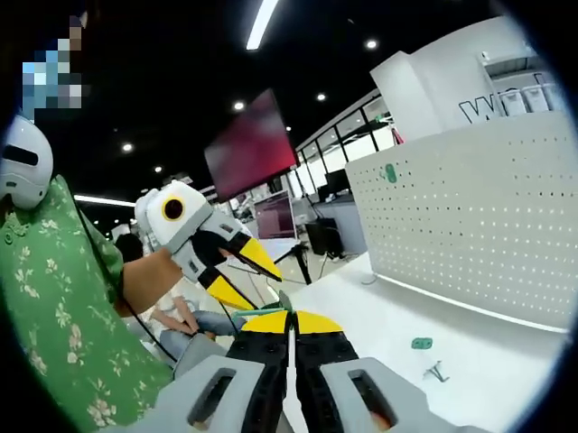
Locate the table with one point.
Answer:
(470, 361)

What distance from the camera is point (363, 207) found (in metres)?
0.516

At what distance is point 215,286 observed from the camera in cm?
15.5

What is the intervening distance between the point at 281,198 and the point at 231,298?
76.1cm

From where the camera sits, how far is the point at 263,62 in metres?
1.987

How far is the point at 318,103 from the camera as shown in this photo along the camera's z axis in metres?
3.816

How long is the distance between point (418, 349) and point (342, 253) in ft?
8.286

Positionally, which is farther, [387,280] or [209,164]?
[209,164]

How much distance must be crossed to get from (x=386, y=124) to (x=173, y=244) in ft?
12.906

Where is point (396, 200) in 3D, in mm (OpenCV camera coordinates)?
(241, -53, 395)

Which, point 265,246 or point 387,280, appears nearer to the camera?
point 387,280

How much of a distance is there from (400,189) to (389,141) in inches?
137.53

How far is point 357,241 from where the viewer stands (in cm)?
239.0

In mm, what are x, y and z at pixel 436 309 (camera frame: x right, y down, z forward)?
(331, 198, 311)

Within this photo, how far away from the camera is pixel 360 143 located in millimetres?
3865

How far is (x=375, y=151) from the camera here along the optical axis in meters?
3.566

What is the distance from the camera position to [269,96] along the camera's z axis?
24.42 inches

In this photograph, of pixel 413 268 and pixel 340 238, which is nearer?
pixel 413 268

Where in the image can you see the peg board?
(470,207)
